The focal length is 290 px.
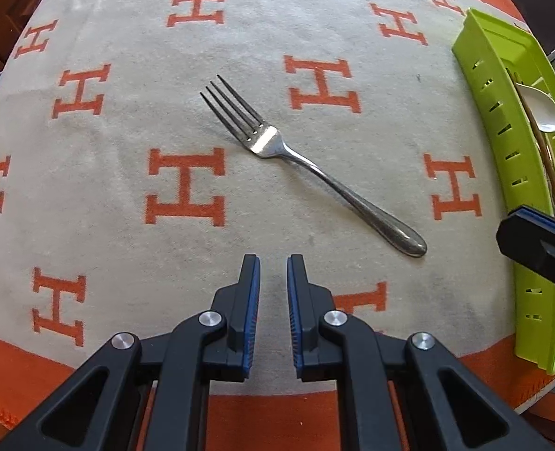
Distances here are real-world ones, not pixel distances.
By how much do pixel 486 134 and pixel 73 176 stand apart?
303 mm

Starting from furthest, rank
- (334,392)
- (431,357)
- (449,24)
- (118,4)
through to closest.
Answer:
(449,24) → (118,4) → (334,392) → (431,357)

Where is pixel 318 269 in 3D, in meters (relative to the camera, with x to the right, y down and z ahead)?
(0.022, 0.024, 0.154)

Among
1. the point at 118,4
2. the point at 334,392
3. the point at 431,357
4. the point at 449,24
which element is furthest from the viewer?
the point at 449,24

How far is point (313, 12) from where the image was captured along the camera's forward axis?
0.590ft

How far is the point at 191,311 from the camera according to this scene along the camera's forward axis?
0.475 ft

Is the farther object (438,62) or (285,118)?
(438,62)

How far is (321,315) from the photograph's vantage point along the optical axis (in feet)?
0.28

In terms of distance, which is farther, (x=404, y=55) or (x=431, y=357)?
(x=404, y=55)

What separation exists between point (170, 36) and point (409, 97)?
0.18 m

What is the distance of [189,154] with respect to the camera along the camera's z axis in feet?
0.51

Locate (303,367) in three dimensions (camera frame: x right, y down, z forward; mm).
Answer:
(7, 40, 73)

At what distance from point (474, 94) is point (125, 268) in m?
0.28

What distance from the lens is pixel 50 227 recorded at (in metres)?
0.14

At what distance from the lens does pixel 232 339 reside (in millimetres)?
79

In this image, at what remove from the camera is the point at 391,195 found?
0.16 meters

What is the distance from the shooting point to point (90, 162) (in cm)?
14.9

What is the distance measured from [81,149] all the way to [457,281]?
0.26 m

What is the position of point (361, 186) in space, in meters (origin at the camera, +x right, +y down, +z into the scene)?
(0.049, -0.022, 0.162)

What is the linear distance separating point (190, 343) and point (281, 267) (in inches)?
3.32

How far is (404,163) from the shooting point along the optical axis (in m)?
0.17

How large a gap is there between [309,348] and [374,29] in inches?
9.02
